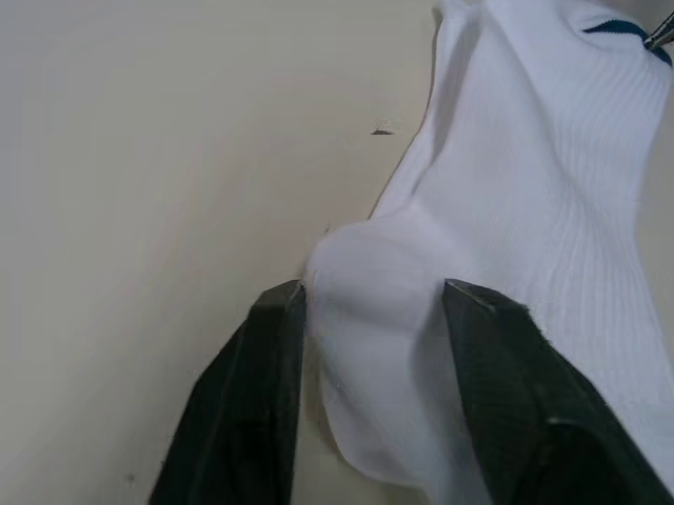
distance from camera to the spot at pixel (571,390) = 62 mm.
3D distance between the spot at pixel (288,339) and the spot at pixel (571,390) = 47 mm.
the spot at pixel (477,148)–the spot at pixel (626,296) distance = 59 mm.
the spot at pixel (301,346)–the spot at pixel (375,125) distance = 104 mm.
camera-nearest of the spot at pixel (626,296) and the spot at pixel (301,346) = The spot at pixel (301,346).
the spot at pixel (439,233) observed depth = 113 mm.
